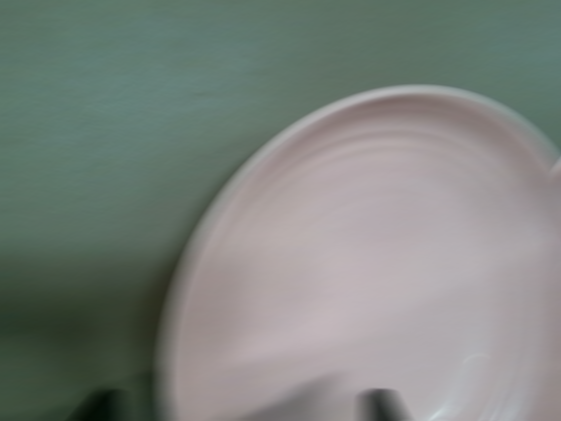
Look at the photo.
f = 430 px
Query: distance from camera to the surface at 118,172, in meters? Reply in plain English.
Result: The depth is 0.15 meters.
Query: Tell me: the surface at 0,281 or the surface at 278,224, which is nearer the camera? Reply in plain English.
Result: The surface at 0,281 is closer to the camera.
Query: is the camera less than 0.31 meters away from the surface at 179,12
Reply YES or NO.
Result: YES
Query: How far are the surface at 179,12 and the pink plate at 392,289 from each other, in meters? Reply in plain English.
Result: They're about 0.14 meters apart.
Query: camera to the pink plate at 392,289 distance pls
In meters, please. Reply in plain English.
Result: The camera is 0.19 meters from the pink plate at 392,289.
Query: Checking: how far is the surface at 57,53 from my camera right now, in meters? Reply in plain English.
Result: The surface at 57,53 sits about 0.14 meters away.
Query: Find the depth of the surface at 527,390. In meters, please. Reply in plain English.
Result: That's 0.21 meters.
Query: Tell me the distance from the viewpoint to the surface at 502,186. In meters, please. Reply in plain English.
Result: Close to 0.20 meters.
